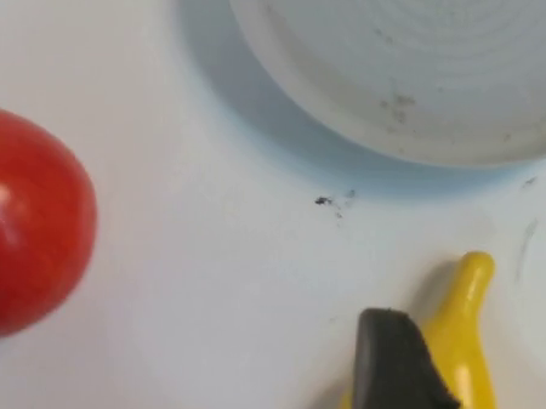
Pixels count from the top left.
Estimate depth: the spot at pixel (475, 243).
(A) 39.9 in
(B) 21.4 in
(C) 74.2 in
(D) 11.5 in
D

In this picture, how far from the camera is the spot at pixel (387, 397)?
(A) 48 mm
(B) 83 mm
B

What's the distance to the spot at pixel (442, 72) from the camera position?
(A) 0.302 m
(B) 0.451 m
A

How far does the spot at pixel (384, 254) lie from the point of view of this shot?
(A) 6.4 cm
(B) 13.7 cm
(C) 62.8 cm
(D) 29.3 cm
D

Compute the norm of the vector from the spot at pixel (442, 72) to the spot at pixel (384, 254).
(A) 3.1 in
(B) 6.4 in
A

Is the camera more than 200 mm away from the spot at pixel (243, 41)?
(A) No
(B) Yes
B

